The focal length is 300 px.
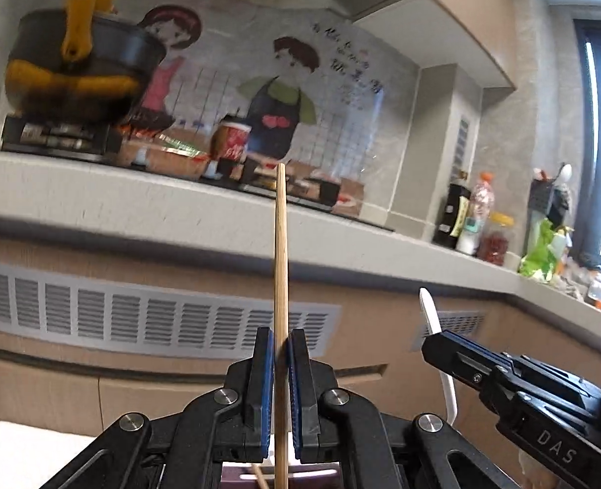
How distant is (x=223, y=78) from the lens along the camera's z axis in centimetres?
74.0

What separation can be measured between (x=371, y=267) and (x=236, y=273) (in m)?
0.159

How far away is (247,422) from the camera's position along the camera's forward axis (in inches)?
2.67

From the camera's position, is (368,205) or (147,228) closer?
(147,228)

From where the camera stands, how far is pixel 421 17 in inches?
27.25

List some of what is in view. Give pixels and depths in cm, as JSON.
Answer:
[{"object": "chopstick", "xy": [281, 268], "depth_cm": 13.8}]

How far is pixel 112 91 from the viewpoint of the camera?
35.1cm

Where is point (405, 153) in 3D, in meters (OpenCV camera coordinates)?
(0.405, -0.351, 1.087)

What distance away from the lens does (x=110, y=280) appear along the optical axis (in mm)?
247

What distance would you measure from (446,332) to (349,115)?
3.066ft

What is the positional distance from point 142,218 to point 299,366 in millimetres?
199

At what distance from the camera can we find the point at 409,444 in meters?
0.062

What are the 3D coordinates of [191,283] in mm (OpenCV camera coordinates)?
(-108, 38, 287)

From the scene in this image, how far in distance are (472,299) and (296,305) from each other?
0.423 metres

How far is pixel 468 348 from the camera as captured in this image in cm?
13.2

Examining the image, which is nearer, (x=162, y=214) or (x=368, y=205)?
(x=162, y=214)

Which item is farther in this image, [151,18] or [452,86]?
[452,86]

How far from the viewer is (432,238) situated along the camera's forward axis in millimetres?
979
